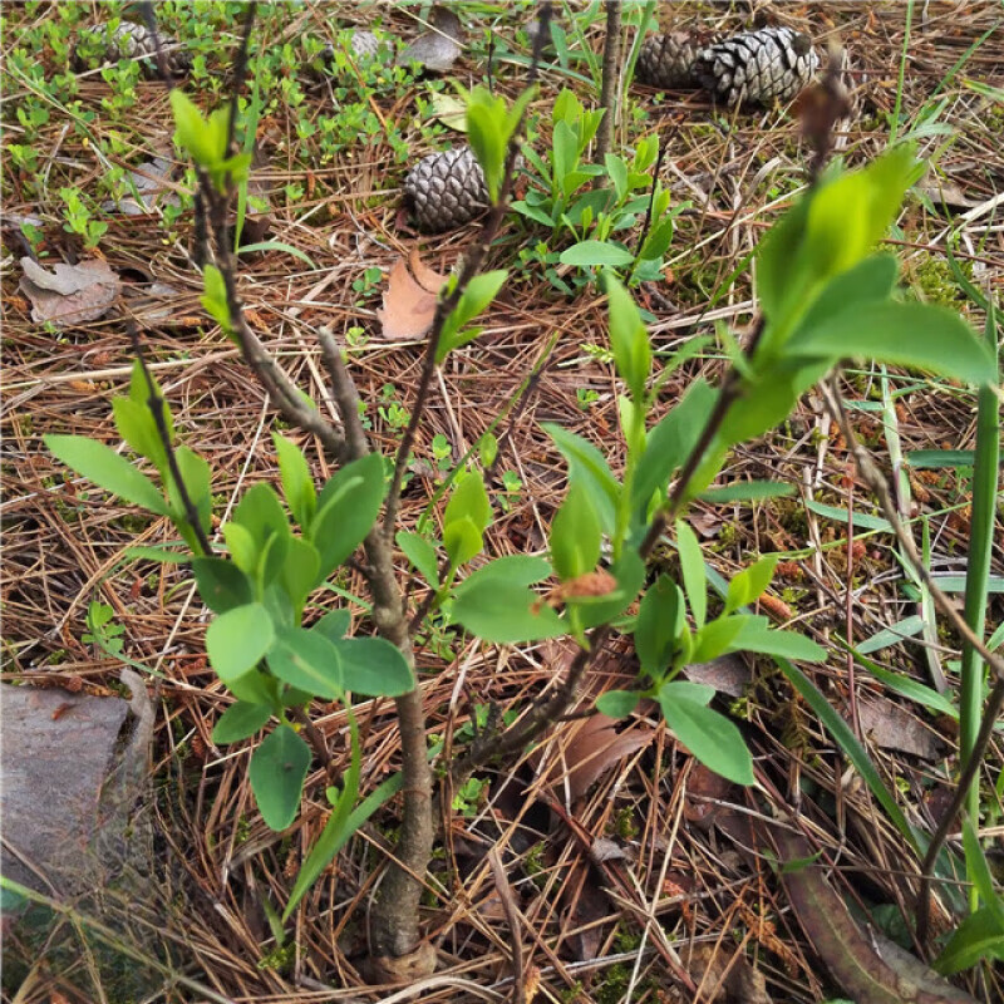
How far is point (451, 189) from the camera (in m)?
0.615
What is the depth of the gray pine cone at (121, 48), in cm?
71.8
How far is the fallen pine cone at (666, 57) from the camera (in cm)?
73.6
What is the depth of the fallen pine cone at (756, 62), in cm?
70.9
